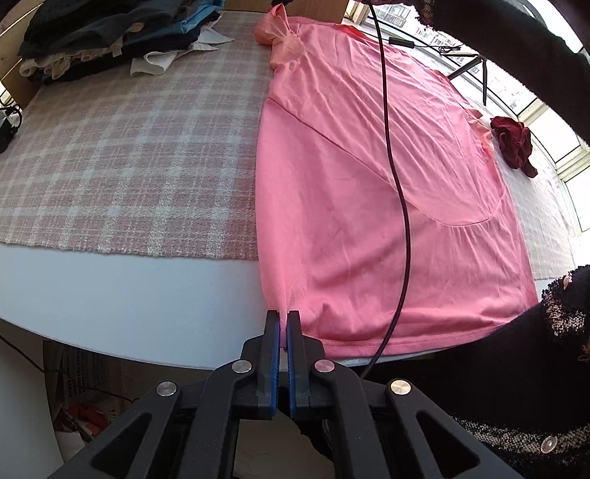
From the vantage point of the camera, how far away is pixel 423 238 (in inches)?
8.45

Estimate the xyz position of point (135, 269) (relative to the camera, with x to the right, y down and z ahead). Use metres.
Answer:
(-0.117, 0.021, 0.149)

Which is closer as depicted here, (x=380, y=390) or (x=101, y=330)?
(x=380, y=390)

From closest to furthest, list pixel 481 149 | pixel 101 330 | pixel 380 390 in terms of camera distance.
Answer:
pixel 380 390, pixel 101 330, pixel 481 149

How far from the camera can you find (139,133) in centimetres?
18.3

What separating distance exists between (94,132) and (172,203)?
139mm

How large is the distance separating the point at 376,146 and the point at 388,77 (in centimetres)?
21.2

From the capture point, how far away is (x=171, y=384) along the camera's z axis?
0.06 meters

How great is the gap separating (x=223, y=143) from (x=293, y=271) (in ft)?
0.43

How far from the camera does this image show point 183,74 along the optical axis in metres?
0.22

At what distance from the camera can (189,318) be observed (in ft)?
0.49

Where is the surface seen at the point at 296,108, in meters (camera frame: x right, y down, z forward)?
(0.003, -0.139, 0.232)

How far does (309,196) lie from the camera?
0.651 ft

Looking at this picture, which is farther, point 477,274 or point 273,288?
point 477,274

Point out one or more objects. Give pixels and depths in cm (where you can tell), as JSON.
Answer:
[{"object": "black cable", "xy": [388, 143]}, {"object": "checked cloth", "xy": [121, 163], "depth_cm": 17.0}, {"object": "white table", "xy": [109, 294], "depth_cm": 13.8}]

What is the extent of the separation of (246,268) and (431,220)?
19.1 centimetres

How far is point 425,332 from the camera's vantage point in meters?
0.19

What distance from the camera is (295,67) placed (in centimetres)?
26.7
